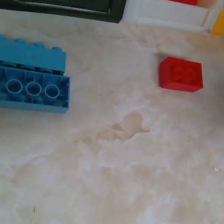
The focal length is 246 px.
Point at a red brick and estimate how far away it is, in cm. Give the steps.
Pixel: (181, 74)
Edges: (158, 71), (202, 77)
Apparent size = √((202 − 158)² + (77 − 71)²) = 44 px
Real size ≈ 5.4 cm
Distance from the camera = focal length × real size ÷ apparent size = 246 × 5.4 ÷ 44 = 30.2 cm
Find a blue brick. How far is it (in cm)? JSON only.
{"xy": [29, 74], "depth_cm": 21.5}
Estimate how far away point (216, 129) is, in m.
0.320
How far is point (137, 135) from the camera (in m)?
0.273
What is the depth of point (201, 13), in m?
0.283
